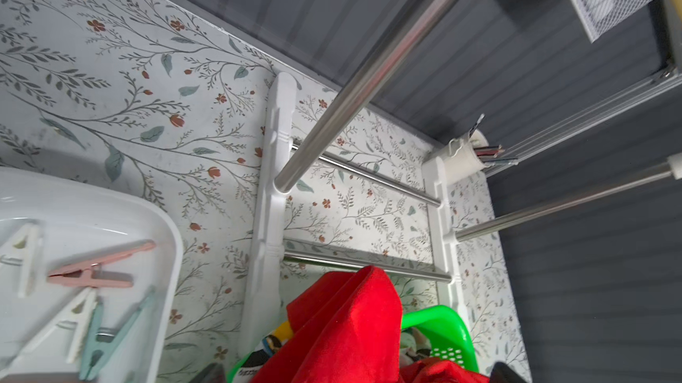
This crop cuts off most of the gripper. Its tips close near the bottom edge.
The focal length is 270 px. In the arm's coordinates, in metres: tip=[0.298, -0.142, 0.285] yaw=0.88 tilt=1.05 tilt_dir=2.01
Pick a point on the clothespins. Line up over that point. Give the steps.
Clothespins: at (88, 270)
Spot straight below the gripper: (234, 366)
Gap right in the picture: about -0.118 m
Gap up in the picture: about 0.074 m
Picture right, in the arm's axes = (cos(yaw), sin(yaw)) = (cos(0.88), sin(0.88)) = (0.637, 0.771)
Picture up, in the arm's axes = (-sin(yaw), cos(yaw)) = (-0.771, 0.637)
Move = gap right * picture right + gap up * picture up = -0.118 * (0.637, 0.771) + 0.074 * (-0.771, 0.637) = (-0.132, -0.044) m
Target = tip + move = (0.298, -0.142) + (-0.132, -0.044) = (0.166, -0.186) m
Length of the move = sqrt((-0.132)^2 + (-0.044)^2) = 0.139 m
Lined up already (within 0.02 m)? 0.139 >= 0.02, so no
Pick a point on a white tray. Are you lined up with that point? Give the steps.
White tray: at (168, 251)
Spot straight below the gripper: (234, 366)
Gap right in the picture: about -0.064 m
Gap up in the picture: about 0.096 m
Picture right, in the arm's axes = (cos(yaw), sin(yaw)) = (cos(0.88), sin(0.88)) = (0.637, 0.771)
Picture up, in the arm's axes = (-sin(yaw), cos(yaw)) = (-0.771, 0.637)
Move = gap right * picture right + gap up * picture up = -0.064 * (0.637, 0.771) + 0.096 * (-0.771, 0.637) = (-0.115, 0.012) m
Target = tip + move = (0.298, -0.142) + (-0.115, 0.012) = (0.183, -0.130) m
Length of the move = sqrt((-0.115)^2 + 0.012^2) = 0.116 m
Lined up (within 0.02 m)? 0.116 >= 0.02, so no
